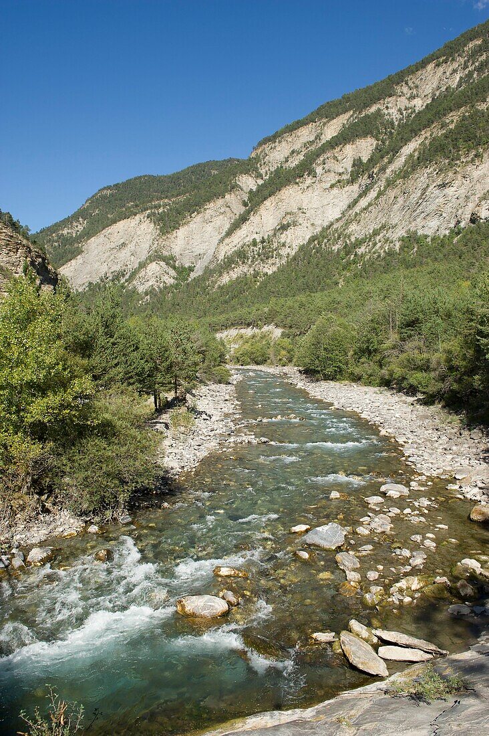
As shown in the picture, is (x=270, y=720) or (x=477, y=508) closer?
(x=270, y=720)

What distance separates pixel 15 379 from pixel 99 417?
3.45 meters

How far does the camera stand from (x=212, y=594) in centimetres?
895

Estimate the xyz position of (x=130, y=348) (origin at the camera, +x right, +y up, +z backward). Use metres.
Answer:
(-7.55, 1.31, -25.23)

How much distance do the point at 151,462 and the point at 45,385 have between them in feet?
14.6

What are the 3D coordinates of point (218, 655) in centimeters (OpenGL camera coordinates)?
(-50, -543, -720)

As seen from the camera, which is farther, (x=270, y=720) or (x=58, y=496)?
(x=58, y=496)

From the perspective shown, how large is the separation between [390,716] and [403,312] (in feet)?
134

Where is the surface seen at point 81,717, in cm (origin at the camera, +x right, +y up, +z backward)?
(-233, -497, -542)

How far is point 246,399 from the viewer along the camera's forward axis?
3803cm

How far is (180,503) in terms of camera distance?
13930 millimetres

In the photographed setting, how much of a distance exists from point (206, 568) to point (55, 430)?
6.48 m

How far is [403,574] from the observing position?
9.28 metres

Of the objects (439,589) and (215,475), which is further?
(215,475)

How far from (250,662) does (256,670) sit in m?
0.21

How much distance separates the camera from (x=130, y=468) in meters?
12.5

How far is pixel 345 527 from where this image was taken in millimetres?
11719

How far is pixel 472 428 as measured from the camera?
21062 mm

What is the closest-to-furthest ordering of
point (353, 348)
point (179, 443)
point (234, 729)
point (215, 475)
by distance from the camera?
1. point (234, 729)
2. point (215, 475)
3. point (179, 443)
4. point (353, 348)

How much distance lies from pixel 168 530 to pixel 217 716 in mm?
6422

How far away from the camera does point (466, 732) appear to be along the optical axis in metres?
3.85

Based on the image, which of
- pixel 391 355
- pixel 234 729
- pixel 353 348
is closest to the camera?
pixel 234 729

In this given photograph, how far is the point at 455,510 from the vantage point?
12500 mm
